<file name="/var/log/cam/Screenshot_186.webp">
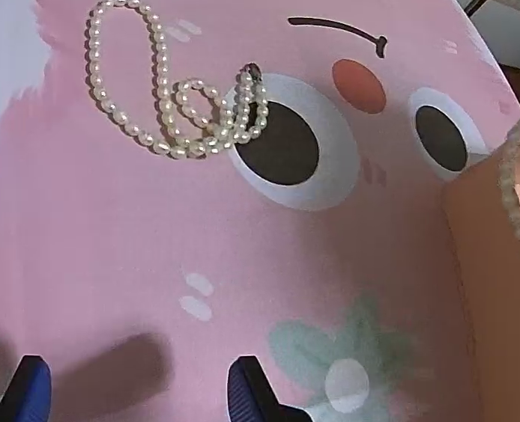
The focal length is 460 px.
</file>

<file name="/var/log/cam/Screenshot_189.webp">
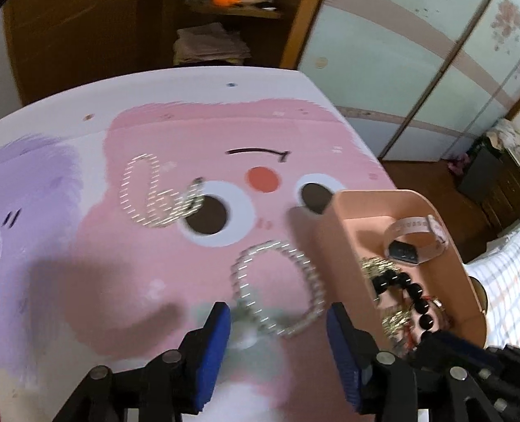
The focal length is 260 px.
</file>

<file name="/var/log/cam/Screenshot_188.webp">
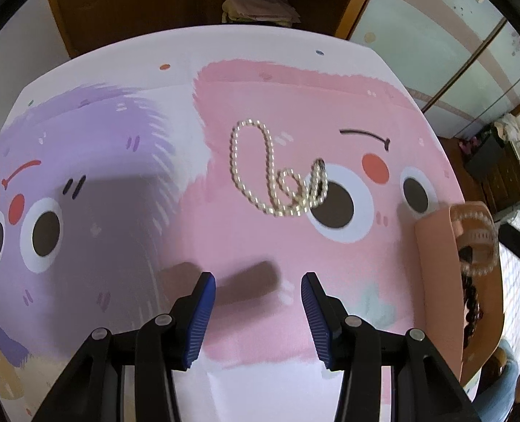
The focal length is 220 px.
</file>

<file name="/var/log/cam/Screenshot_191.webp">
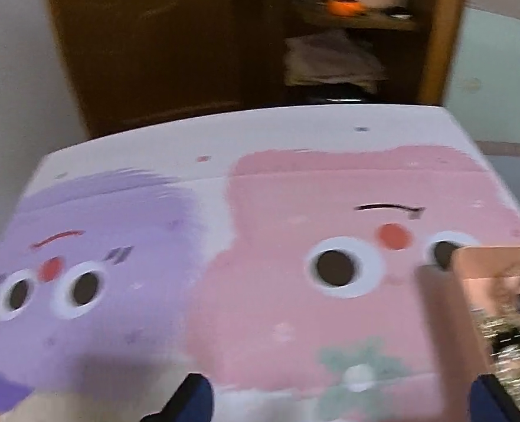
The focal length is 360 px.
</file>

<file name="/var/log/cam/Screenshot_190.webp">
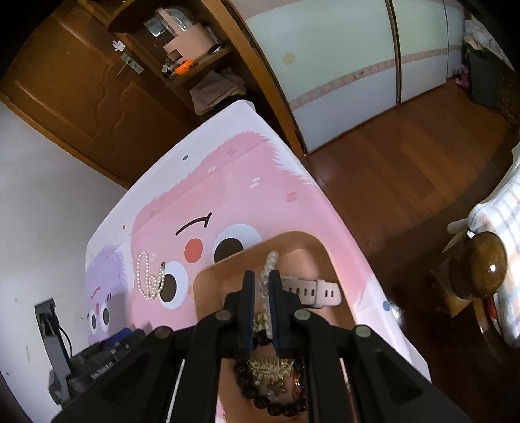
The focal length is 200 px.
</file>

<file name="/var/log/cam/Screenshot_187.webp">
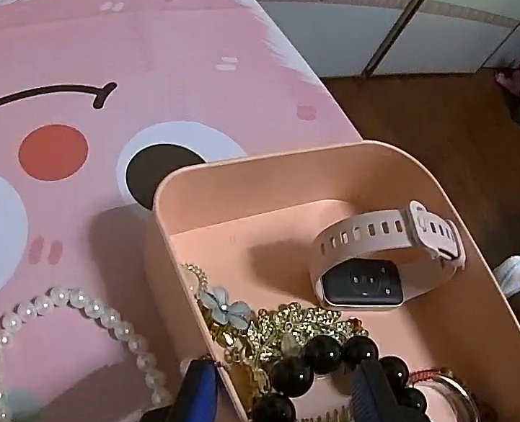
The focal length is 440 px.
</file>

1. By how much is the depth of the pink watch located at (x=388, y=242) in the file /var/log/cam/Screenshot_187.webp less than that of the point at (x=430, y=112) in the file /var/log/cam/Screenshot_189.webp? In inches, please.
38.9
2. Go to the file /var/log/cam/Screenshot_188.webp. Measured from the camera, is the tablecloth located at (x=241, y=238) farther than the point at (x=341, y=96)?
no
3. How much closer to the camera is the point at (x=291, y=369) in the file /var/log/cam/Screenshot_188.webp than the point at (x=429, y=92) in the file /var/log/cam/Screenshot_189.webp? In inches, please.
34.4
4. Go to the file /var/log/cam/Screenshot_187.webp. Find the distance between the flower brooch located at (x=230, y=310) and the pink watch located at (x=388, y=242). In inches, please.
2.5
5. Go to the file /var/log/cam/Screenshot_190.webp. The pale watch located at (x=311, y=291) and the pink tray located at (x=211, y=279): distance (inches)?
4.2
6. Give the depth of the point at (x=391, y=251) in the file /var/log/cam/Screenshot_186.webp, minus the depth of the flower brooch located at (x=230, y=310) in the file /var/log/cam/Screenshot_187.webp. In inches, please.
1.5
